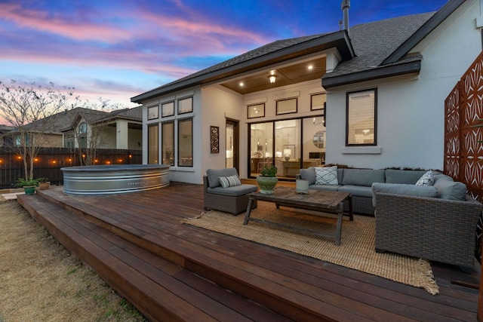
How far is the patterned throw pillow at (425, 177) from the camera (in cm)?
308.7
